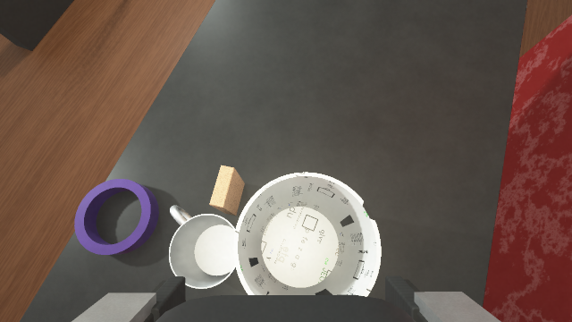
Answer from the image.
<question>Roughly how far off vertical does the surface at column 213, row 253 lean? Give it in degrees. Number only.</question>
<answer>90</answer>
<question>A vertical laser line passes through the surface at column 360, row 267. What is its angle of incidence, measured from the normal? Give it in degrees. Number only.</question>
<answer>88</answer>
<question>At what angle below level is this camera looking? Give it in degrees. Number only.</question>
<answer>72</answer>
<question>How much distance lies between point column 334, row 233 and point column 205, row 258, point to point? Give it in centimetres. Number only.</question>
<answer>18</answer>
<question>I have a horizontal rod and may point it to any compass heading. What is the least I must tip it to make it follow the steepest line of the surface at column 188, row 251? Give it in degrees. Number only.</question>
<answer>82</answer>
